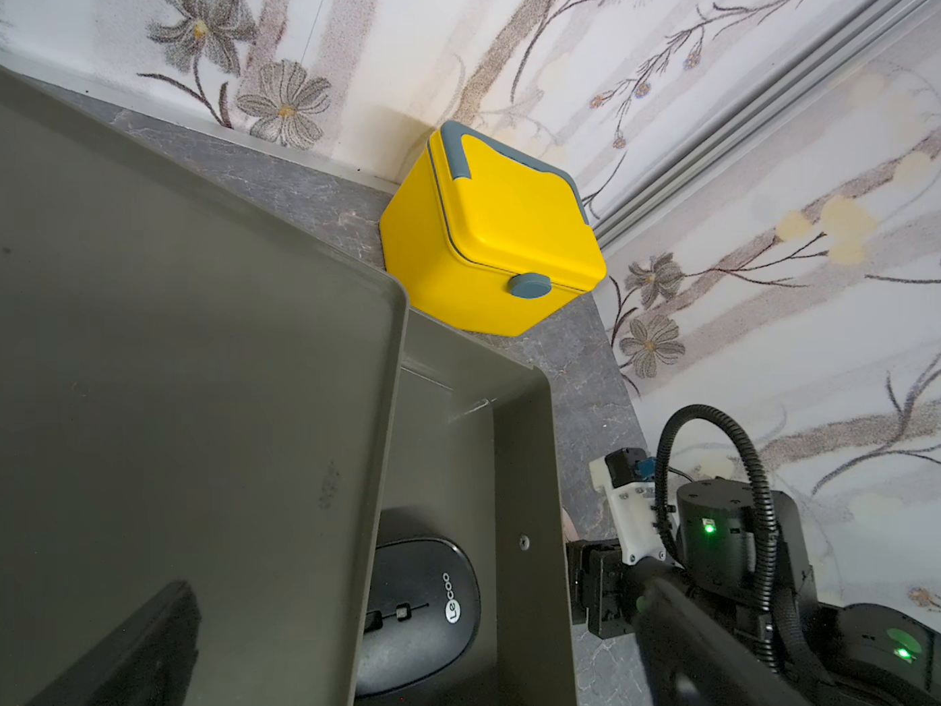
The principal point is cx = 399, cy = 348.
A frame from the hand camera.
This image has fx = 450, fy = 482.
Suppose the fingertips of the gripper sit at the origin. Along the camera axes, x right, y down, z forward, where is the black mouse, in centimetres? (0.5, 6.1, 11.8)
